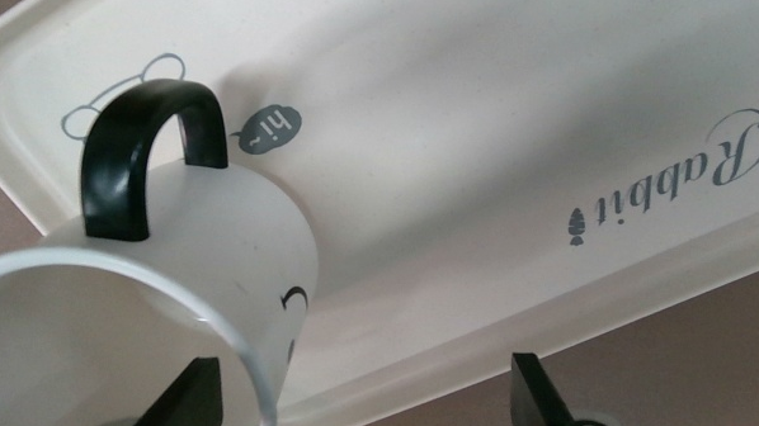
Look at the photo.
In the image, the sideways direction away from the black loop handle at pixel x=123, y=133 for the gripper is right.
Answer: to be horizontally centred in the photo, the cup at pixel x=104, y=308 moves right.
The black loop handle at pixel x=123, y=133 is the target; the vertical direction the cup at pixel x=104, y=308 needs to travel in the image is up.
